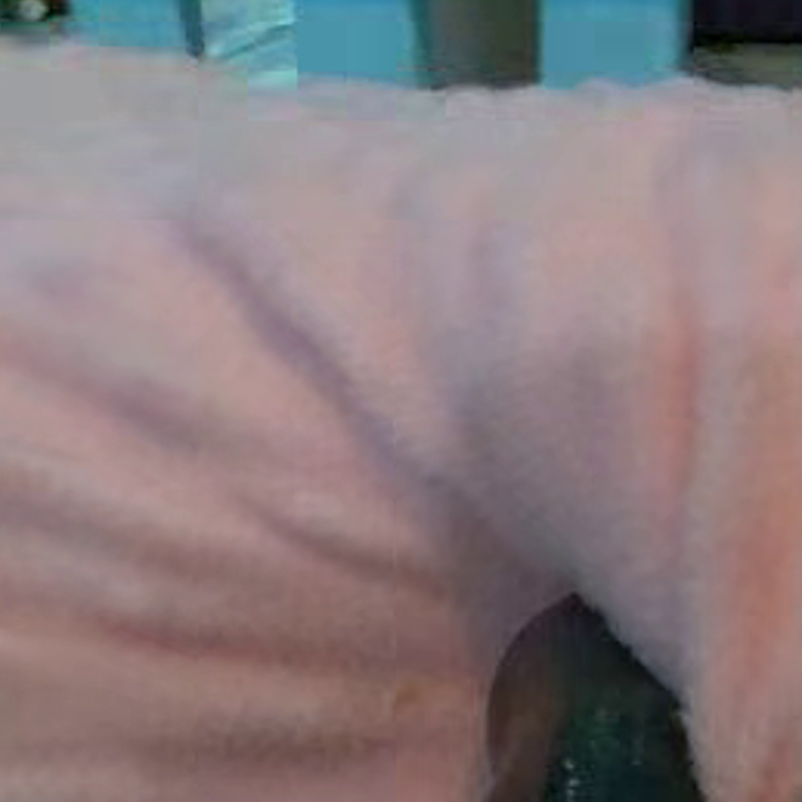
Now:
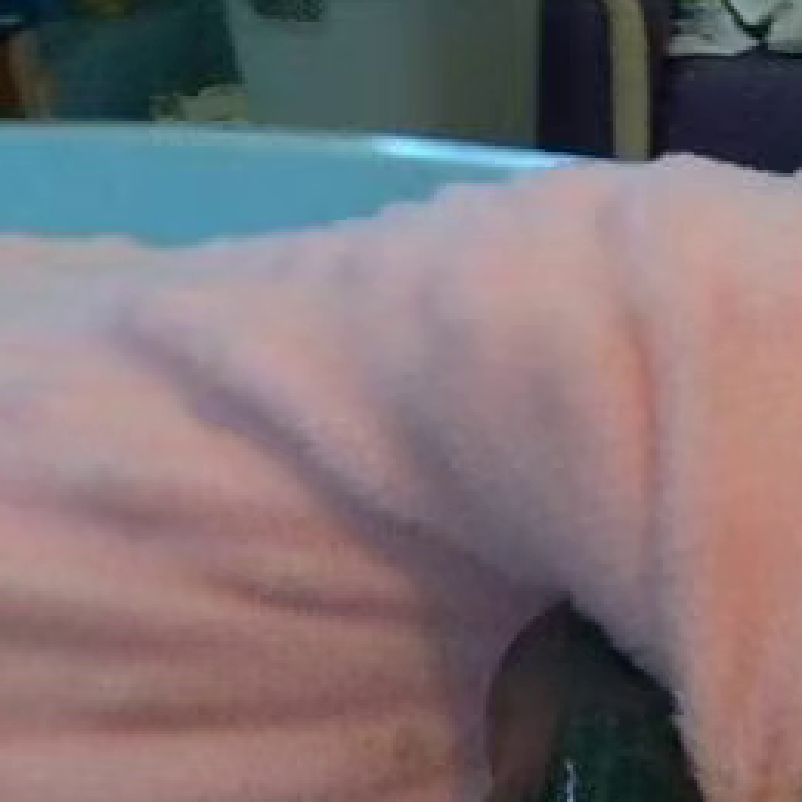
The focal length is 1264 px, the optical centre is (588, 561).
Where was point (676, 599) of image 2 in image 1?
moved
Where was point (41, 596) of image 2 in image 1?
moved
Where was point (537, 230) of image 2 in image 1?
moved
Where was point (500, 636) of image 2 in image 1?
moved
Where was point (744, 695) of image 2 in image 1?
moved
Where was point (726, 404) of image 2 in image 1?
moved
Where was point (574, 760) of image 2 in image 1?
on the gripper
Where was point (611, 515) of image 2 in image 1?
moved
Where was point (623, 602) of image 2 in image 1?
moved
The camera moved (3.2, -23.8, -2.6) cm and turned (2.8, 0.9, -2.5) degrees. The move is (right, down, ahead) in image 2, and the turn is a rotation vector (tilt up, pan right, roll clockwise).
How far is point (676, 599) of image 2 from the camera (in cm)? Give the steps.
In image 1: it moved, so can't triangulate
Depth ≈ 7.4 cm
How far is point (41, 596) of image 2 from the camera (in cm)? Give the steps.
In image 1: it moved, so can't triangulate
Depth ≈ 10.7 cm
